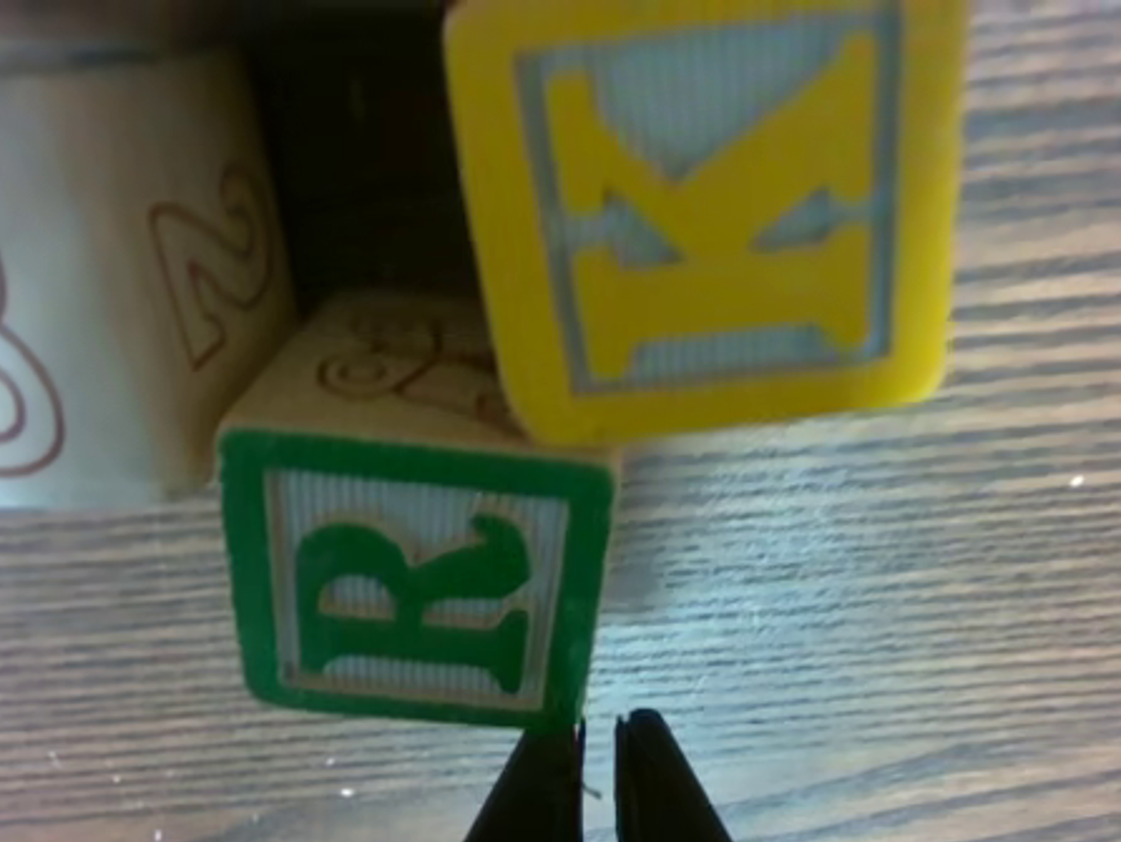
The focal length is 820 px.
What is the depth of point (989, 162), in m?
0.08
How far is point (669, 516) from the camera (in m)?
0.10
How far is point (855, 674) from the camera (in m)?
0.11
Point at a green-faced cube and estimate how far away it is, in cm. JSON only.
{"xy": [418, 529], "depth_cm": 6.3}
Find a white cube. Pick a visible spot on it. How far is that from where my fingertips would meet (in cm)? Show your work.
Where the fingertips would meet: pixel (619, 748), depth ≈ 9.5 cm
White cube: pixel (61, 297), depth ≈ 5.3 cm
Ahead = object depth − fingertip depth = 5.3 − 9.5 = -4.2 cm
Right of the fingertips ≈ -3.7 cm
Down from the fingertips ≈ -4.5 cm
Straight-line distance = √(ahead² + right² + down²) = √((-4.2)² + (-3.7)² + (-4.5)²) = 7.2 cm
